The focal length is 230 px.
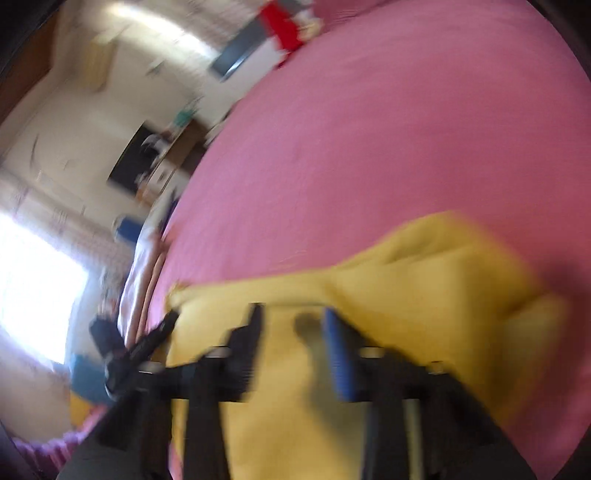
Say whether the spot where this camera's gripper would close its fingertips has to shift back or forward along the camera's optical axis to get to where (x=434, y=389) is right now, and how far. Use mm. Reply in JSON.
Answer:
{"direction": "back", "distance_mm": 77}

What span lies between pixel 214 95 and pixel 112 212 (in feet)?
4.631

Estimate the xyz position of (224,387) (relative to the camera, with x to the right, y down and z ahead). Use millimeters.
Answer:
(-24, 46, 64)

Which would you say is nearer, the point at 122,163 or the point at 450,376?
the point at 450,376

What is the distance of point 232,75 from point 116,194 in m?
1.508

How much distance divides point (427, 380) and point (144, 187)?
2.072 metres

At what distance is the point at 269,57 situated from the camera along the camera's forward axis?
3.847 ft

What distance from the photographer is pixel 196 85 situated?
1.453 m

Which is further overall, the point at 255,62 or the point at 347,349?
the point at 255,62

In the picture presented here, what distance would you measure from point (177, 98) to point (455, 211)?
240.4 cm

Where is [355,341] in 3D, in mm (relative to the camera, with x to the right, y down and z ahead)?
(23, 35, 80)

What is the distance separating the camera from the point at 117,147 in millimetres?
1610

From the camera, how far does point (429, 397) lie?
51 mm

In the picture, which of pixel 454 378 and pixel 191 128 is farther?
pixel 191 128

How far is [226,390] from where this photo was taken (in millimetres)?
64

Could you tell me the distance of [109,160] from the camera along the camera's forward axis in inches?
61.62

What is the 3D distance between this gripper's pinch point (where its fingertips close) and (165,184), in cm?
194.7

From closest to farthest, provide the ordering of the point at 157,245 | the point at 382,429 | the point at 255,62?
the point at 382,429
the point at 157,245
the point at 255,62

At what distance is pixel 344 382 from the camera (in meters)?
0.064

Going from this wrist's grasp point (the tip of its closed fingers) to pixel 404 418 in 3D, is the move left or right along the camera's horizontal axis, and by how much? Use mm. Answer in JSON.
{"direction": "right", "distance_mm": 28}

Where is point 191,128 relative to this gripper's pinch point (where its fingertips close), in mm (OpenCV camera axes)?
(-992, -1204, 1649)

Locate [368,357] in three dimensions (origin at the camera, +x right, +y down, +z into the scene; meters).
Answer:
(0.026, 0.038, 0.071)

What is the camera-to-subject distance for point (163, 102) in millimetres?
1624

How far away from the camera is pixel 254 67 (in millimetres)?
1257

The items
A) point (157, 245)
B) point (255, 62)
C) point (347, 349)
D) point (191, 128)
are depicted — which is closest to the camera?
point (347, 349)

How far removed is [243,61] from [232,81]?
21.2 centimetres

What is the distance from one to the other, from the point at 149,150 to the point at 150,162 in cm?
11.8
